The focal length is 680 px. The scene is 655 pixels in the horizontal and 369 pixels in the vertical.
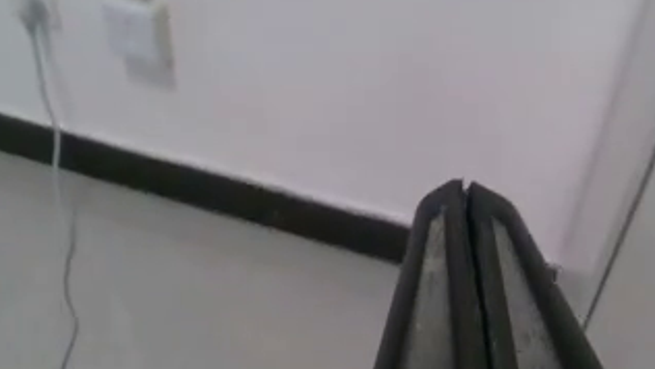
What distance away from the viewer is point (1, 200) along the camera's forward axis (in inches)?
43.70

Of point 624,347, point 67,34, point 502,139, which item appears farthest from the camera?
point 67,34

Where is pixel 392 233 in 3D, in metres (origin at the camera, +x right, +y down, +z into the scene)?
(0.094, 0.071, 0.980)

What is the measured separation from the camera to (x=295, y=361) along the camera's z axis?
89.0 centimetres

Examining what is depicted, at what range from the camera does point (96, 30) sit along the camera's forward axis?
0.991m

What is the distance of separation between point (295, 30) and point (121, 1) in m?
0.232

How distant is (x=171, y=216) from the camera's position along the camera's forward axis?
1.083 meters

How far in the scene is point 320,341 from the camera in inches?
35.99

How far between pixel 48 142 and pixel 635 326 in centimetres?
92.4

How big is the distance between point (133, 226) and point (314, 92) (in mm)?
366

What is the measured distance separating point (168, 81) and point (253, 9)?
188mm

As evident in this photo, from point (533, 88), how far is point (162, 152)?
1.871ft

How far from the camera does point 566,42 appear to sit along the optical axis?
756 millimetres

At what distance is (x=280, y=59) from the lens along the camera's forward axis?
2.974 feet

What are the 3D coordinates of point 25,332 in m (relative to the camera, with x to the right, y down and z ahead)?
(-0.395, 0.197, 0.928)

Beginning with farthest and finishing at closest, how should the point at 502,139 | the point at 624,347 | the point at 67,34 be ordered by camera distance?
the point at 67,34 → the point at 502,139 → the point at 624,347

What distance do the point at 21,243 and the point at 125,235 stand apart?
0.145m

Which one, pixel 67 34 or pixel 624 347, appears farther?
pixel 67 34

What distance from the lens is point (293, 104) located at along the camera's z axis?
3.078 ft

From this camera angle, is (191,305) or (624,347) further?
(191,305)

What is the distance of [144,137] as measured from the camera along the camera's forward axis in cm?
107.1

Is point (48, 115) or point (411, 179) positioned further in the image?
point (48, 115)

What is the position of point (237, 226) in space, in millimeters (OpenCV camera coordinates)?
(-138, 67, 1068)
